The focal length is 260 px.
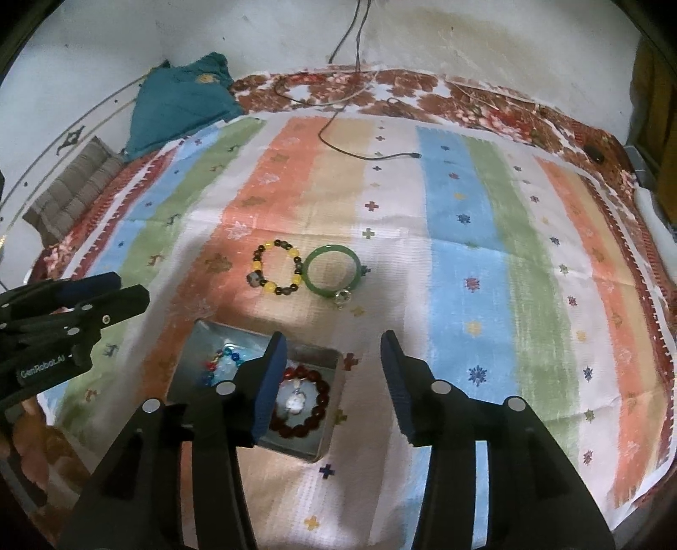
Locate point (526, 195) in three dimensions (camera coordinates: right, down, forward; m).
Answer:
(0.371, -0.161, 0.396)

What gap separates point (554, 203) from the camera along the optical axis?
384 millimetres

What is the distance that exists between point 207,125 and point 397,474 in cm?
85.5

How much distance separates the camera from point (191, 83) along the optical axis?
0.618 meters

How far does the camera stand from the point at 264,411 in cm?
7.4

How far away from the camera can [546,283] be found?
11.26 inches

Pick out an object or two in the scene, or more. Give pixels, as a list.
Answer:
- dark red bead bracelet (307, 402)

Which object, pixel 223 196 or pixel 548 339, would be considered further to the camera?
pixel 223 196

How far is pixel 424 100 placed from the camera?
0.609 metres

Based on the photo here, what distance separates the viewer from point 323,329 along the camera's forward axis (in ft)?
0.901

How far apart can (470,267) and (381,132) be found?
378mm

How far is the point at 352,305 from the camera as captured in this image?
0.289m

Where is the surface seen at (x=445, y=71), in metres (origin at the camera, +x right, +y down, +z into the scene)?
(0.375, -0.717, 0.637)

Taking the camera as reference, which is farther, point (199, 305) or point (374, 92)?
point (374, 92)

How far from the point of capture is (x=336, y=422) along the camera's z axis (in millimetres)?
217

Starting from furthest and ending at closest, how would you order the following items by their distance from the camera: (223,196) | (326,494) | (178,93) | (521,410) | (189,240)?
(178,93)
(223,196)
(189,240)
(326,494)
(521,410)

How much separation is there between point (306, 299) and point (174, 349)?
0.560 ft

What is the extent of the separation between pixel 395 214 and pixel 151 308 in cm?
36.8
